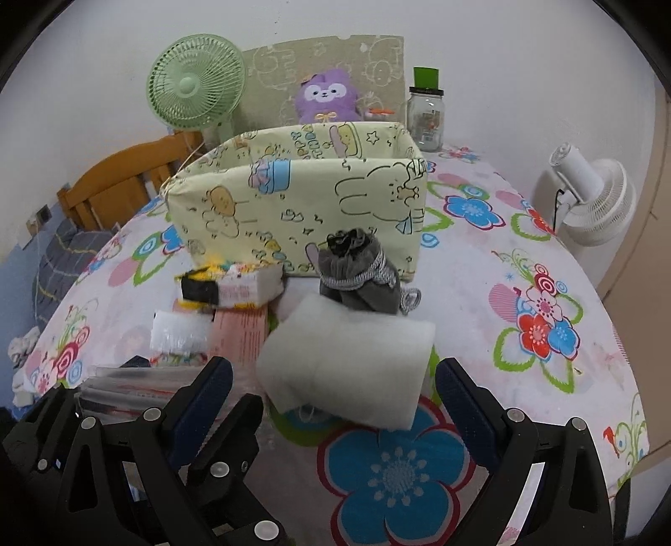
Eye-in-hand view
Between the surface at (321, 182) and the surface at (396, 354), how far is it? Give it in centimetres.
10.7
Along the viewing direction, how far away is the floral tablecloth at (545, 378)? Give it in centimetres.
12.4
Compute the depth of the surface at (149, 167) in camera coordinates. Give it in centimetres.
61.3
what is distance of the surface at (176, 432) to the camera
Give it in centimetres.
6.0
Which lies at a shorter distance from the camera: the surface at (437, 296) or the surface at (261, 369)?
surface at (261, 369)
